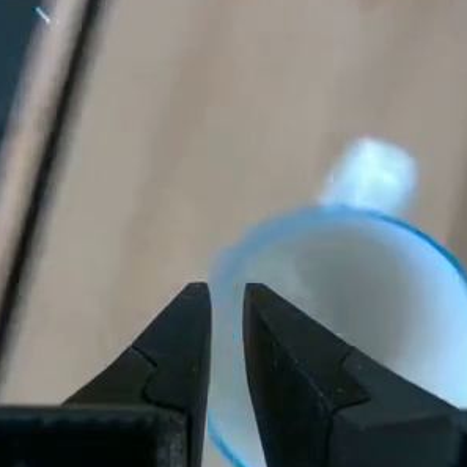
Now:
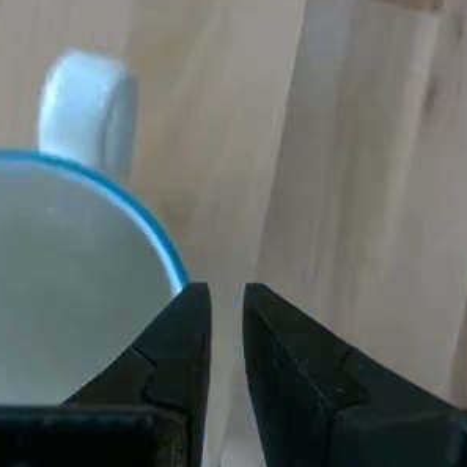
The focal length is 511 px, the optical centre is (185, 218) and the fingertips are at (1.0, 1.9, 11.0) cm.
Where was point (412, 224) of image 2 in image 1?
out of view
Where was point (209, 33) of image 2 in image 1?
[394, 127]
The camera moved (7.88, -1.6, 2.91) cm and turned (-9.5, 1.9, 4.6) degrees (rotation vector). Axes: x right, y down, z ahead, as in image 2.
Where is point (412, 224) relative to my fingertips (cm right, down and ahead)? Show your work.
Match in image 1: out of view, so can't triangulate
Depth by eye ≈ 26.0 cm
Right of the camera = (x - centre x) · depth / focal length = (412 - 185) · 26.0 / 511 = 11.5 cm
Down from the camera = (y - centre y) · depth / focal length = (224 - 218) · 26.0 / 511 = 0.3 cm
From the fingertips = (right, down, depth) - fingertips = (11.5, 0.3, 26.0) - (1.0, 1.9, 11.0) = (10.5, -1.6, 15.0) cm
Between the fingers? no
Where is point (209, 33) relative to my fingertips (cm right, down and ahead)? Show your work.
Match in image 1: (394, 127)
Lens distortion: small
Without the rotation = (394, 127) rotated by (9.5, -1.9, -4.6) degrees = (372, 21)
Parallax in x = 372 - 209 = 163 px
Pixels from centre = 372 - 185 = 187 px
Depth = (focal length · move right - pixels from centre · move ahead) / parallax = (511 · 7.88 - 187 · 2.91) / 163 = (4026.68 - 544.17) / 163 = 3482.51 / 163 = 21.4 cm
Right of the camera = (x - centre x) · depth / focal length = (209 - 185) · 21.4 / 511 = 1.0 cm
Down from the camera = (y - centre y) · depth / focal length = (33 - 218) · 21.4 / 511 = -7.7 cm
From the fingertips = (right, down, depth) - fingertips = (1.0, -7.7, 21.4) - (1.0, 1.9, 11.0) = (0.0, -9.6, 10.4) cm
Between the fingers? no
